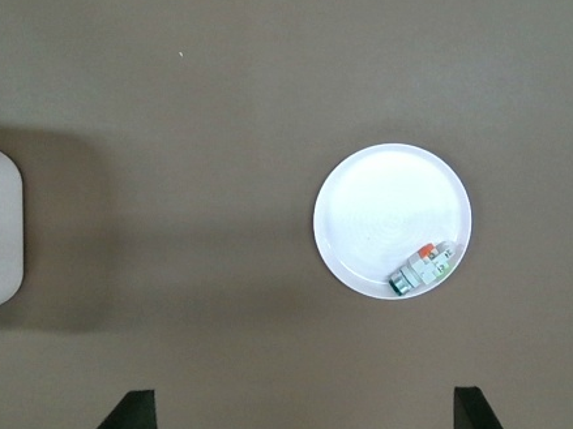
In this image, the depth of the surface at (313,67) is roughly 23 in.
In this image, the depth of the pink plate seen at (375,213) is roughly 24 in.
The scene depth at the surface at (88,201) is 26 in.
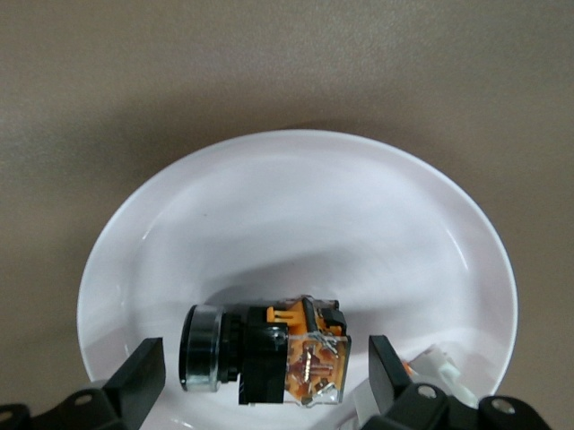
In this image, the depth of the pink plate seen at (296,225) is roughly 6 in.
In this image, the depth of the surface at (127,88) is roughly 5 in.
The scene depth at the surface at (257,237) is 6 in.
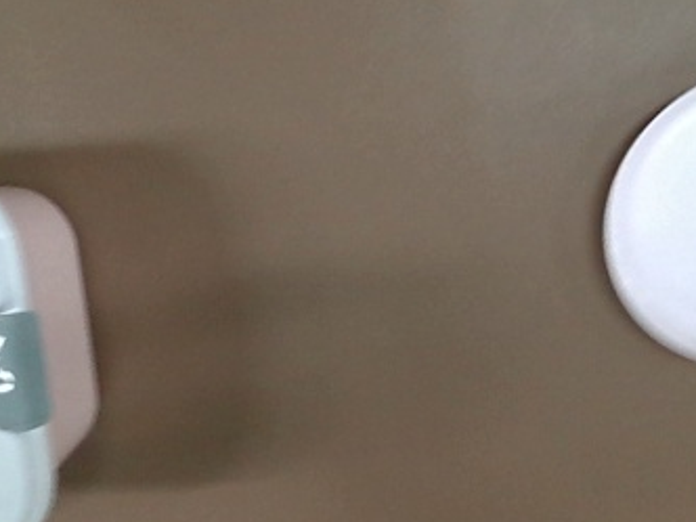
In this image, the depth of the surface at (202,317) is roughly 23 in.
In this image, the depth of the surface at (499,19) is roughly 21 in.
The scene depth at the surface at (411,120) is 22 in.
